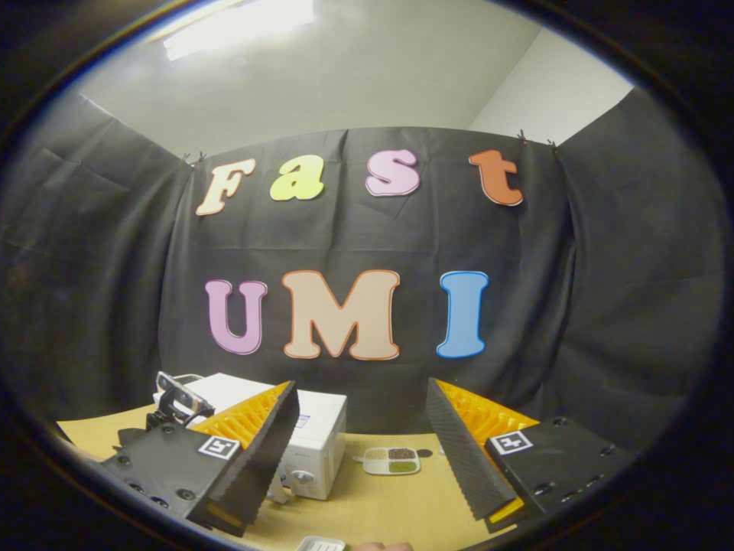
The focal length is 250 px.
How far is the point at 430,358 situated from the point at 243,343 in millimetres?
627

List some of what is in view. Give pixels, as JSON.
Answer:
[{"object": "bench", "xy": [391, 497]}]

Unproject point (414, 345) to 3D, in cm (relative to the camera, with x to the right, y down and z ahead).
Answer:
(14.3, 23.6, 69.5)

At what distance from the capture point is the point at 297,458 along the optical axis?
0.966 feet

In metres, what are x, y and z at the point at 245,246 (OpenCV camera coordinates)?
(-0.443, -0.121, 0.819)

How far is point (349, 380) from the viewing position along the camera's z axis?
0.69 meters

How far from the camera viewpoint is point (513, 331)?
66.6 cm

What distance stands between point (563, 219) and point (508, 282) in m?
0.37

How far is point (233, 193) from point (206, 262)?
1.158ft

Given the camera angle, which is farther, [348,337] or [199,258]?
[199,258]

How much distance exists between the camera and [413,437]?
0.63m

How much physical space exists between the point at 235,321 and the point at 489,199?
1009 millimetres

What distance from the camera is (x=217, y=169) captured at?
94.7cm

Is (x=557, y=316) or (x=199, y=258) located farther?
(x=199, y=258)

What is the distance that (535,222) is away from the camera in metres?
0.69

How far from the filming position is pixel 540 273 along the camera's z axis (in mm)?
667

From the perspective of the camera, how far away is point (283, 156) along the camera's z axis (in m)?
0.90
